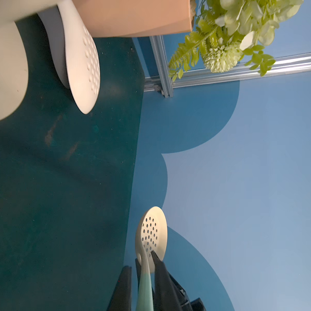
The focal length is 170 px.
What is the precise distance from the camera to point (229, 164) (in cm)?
52.4

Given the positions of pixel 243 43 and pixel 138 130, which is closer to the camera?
pixel 243 43

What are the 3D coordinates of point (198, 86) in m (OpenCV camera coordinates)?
(0.142, -0.213, 0.618)

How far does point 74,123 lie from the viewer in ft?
0.921

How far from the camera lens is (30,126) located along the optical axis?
8.06 inches

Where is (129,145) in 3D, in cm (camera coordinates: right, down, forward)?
(-7.9, -2.5, 51.2)

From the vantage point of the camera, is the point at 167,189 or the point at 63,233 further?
the point at 167,189

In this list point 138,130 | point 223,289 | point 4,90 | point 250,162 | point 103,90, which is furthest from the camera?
point 138,130

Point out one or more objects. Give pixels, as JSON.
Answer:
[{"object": "slim mint handle", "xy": [145, 291]}]

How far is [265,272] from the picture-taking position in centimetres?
43.9

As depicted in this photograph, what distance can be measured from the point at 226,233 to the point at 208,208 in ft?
0.247

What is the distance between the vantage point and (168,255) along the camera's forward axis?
48.6 centimetres

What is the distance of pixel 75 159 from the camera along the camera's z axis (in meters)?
0.283

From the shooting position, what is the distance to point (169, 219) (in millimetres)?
511

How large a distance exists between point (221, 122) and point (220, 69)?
26.8cm

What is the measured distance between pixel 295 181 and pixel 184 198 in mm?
287

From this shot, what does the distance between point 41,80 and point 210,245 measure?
0.508m

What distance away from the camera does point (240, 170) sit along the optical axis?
51.4 cm
